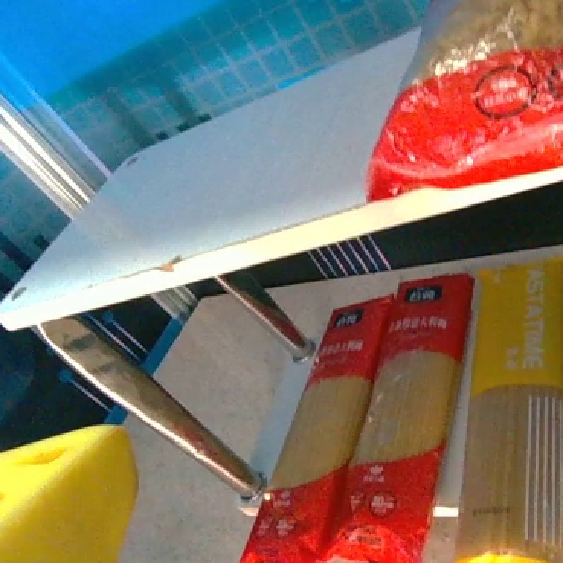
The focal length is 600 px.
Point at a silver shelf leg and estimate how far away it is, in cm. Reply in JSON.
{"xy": [92, 357], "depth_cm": 44.9}
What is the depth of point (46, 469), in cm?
7.4
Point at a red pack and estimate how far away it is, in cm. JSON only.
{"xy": [388, 501], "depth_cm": 44.3}
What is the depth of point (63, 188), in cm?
89.2
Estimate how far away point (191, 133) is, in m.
0.501
